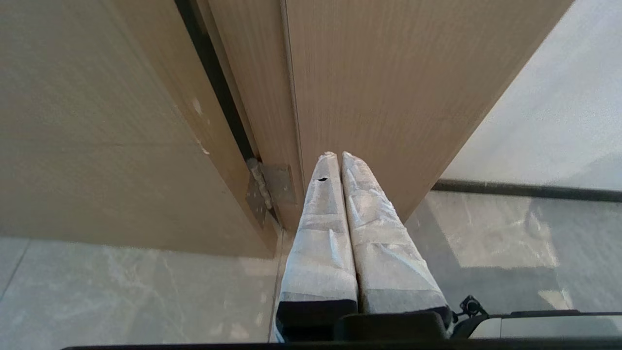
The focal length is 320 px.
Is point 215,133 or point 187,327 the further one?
point 187,327

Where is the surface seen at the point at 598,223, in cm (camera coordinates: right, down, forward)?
(68.5, 10.4, 75.5)

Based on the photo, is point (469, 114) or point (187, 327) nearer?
point (469, 114)

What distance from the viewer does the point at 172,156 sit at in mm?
309

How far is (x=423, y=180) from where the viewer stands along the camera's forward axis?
1.432ft

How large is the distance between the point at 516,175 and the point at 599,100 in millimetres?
264

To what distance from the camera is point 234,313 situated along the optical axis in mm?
669

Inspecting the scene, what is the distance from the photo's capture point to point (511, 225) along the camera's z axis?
76.0 centimetres

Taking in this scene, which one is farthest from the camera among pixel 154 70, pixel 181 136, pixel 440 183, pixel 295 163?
pixel 440 183

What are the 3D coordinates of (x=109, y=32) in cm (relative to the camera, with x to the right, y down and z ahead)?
(-11.7, -8.5, 18.2)

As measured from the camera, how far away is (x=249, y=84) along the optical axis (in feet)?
1.018

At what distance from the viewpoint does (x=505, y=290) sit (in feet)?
2.278

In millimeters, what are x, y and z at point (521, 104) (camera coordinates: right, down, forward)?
(344, -124, 520)

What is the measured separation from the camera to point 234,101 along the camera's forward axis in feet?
1.077

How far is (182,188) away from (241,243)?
0.802 ft

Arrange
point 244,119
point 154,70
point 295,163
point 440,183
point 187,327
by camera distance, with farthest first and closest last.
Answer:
1. point 440,183
2. point 187,327
3. point 295,163
4. point 244,119
5. point 154,70

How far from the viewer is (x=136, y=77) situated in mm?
213

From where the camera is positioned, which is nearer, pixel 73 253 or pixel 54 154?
pixel 54 154

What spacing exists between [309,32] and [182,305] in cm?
64.4

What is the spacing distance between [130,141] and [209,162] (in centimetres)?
7.2

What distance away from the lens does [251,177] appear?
0.454m

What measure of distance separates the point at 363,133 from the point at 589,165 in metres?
0.619

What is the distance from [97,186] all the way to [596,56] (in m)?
0.673
